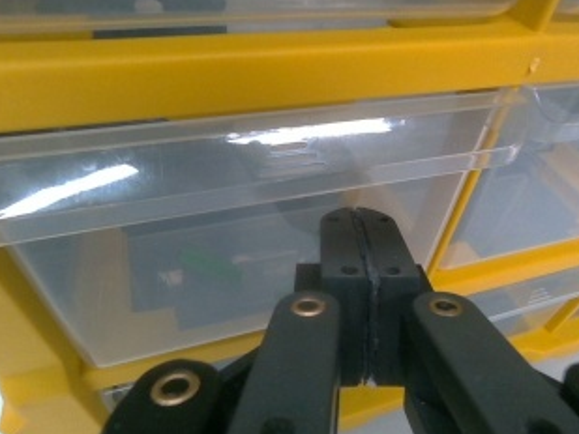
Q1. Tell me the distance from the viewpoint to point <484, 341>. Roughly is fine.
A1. 6 centimeters.

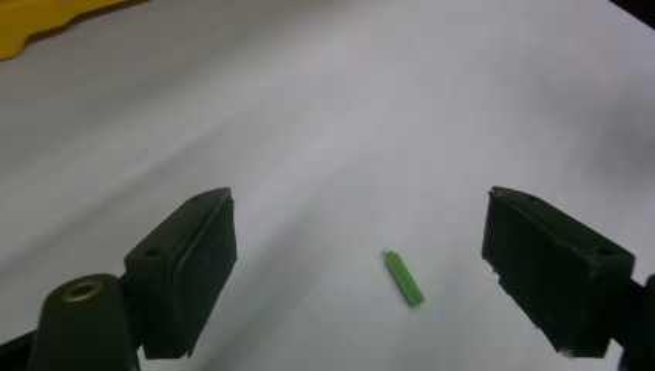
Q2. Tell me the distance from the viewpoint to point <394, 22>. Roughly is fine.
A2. 24 centimeters.

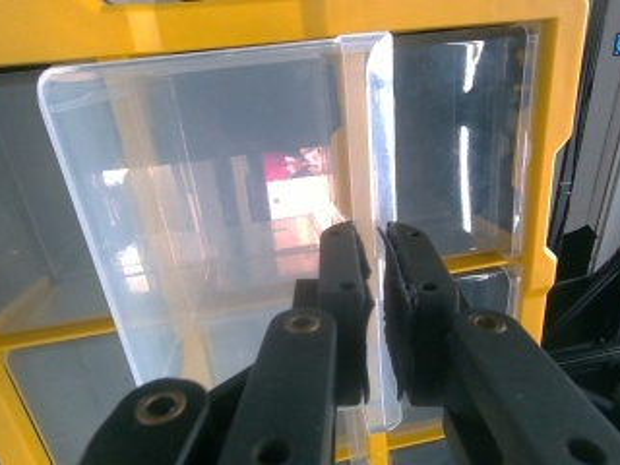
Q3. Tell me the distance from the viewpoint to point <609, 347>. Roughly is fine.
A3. 167 centimeters.

